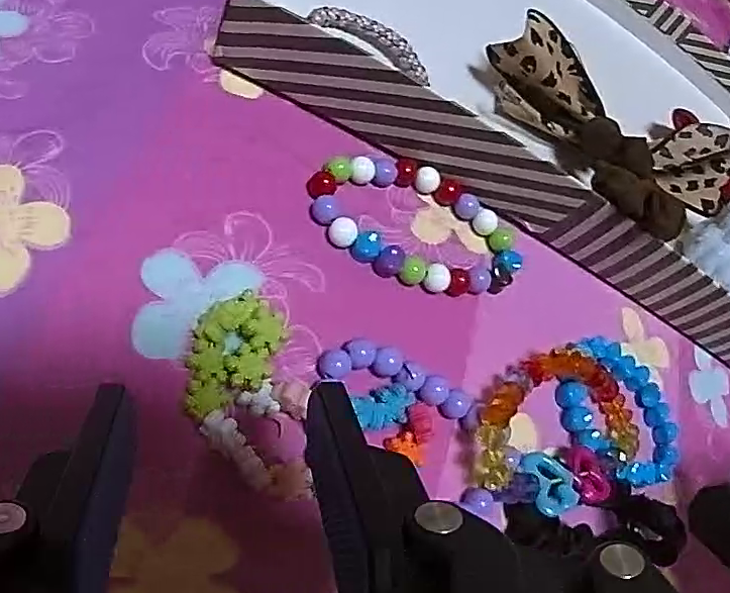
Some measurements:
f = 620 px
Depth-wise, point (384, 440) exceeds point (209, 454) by 2.5 centimetres.
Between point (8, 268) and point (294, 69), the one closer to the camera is point (8, 268).
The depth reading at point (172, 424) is 16.0 centimetres.
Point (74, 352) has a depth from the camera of 15.5 centimetres.
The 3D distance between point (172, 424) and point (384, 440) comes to 6.4 centimetres.
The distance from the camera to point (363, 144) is 23.0 centimetres.
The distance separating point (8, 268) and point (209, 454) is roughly 7.8 centimetres.
